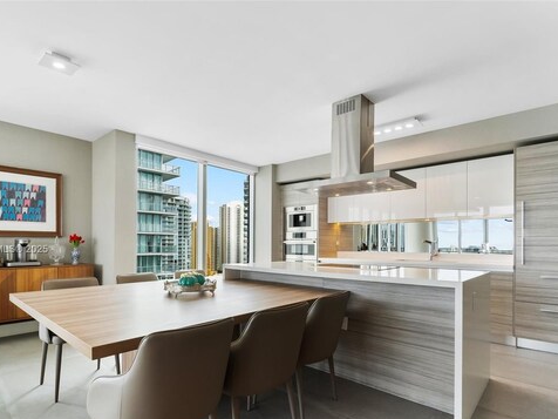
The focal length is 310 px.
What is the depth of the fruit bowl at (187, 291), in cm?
238.3
